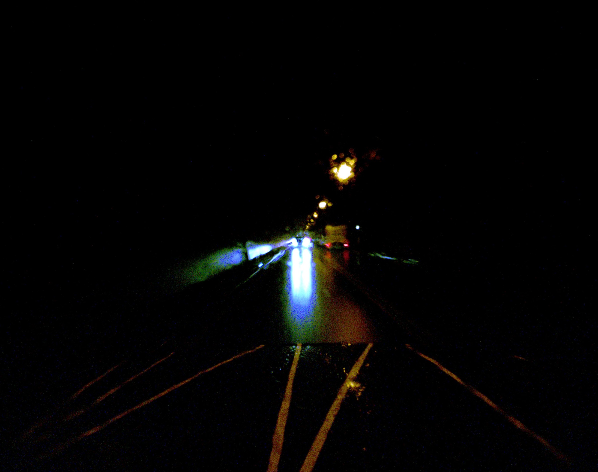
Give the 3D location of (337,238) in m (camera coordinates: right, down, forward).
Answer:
(3.45, 0.01, 19.22)

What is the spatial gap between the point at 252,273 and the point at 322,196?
10.9 meters

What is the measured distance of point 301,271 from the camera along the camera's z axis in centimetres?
1020

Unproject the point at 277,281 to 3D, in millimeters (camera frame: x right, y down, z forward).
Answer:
(-852, 1653, 8057)

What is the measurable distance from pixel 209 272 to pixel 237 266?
3136 mm

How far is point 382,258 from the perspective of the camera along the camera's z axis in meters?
14.2

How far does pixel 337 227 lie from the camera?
19.3 m

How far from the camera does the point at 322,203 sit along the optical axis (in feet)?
71.7

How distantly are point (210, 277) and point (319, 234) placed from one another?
13014mm

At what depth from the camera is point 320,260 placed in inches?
575

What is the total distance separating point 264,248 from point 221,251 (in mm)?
9659

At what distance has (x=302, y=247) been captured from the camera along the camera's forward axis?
92.3 ft

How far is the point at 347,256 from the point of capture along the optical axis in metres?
19.3

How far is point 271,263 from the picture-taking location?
13531 millimetres

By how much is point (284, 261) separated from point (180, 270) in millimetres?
9217

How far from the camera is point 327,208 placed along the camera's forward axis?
1031 inches

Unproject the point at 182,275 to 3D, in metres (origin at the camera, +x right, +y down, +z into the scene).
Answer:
(-3.24, 1.01, 5.81)
